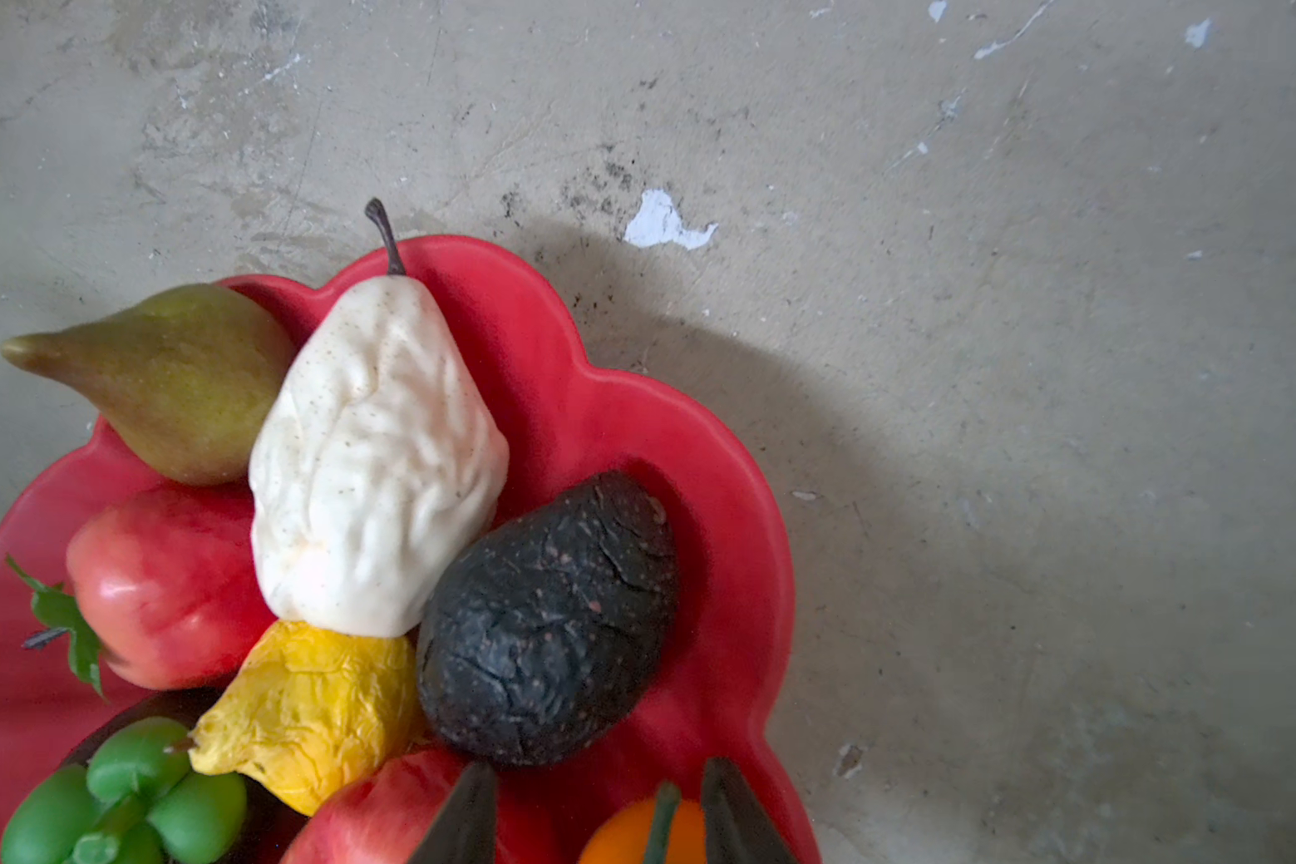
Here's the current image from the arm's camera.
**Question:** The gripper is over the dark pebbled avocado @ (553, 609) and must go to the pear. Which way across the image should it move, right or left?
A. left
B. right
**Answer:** A. left

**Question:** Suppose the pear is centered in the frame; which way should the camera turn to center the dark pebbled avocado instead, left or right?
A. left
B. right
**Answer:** B. right

